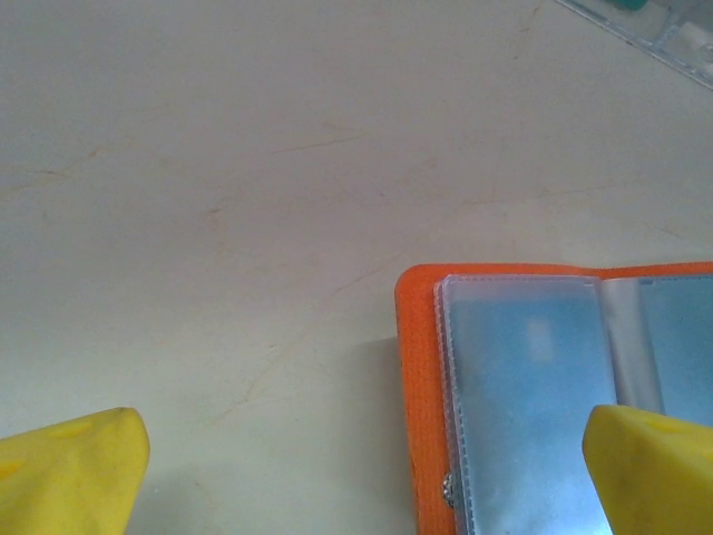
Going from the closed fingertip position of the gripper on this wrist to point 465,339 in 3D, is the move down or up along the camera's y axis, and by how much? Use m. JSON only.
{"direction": "up", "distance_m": 0.017}

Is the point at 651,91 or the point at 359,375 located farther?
the point at 651,91

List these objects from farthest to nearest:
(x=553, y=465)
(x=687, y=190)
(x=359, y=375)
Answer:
(x=687, y=190)
(x=359, y=375)
(x=553, y=465)

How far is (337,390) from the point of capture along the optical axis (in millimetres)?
128

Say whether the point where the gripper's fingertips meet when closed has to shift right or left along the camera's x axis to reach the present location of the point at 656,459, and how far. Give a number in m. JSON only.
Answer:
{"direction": "right", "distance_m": 0.048}

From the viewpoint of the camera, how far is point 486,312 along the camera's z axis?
110mm

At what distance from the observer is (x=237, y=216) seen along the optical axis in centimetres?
13.6

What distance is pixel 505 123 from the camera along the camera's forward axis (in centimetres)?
14.9

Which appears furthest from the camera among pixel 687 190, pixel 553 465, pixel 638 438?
pixel 687 190

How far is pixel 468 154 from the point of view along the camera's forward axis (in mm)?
146

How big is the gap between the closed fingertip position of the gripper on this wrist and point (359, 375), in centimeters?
3.6

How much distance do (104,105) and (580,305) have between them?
6.19 inches

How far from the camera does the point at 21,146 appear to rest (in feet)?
0.44

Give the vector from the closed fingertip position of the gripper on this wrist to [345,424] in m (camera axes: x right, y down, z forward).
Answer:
(-0.005, 0.011, 0.033)

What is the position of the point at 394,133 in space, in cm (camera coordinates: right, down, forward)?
(1.3, -4.4, 14.5)

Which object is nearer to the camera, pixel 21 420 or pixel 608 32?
pixel 21 420

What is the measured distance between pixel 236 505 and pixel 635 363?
0.12m

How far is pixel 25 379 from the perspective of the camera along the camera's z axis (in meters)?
0.12

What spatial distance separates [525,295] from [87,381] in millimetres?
123

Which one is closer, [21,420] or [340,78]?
[21,420]

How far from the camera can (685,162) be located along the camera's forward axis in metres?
0.15

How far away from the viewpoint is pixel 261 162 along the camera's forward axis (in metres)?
0.14

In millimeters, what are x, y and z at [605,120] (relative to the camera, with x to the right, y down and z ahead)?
(87, -51, 152)

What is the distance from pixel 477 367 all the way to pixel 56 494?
0.285ft

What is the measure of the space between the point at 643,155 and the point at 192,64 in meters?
0.16

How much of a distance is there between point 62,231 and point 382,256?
0.318 feet

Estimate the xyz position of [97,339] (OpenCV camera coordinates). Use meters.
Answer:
(-0.075, 0.021, 0.126)
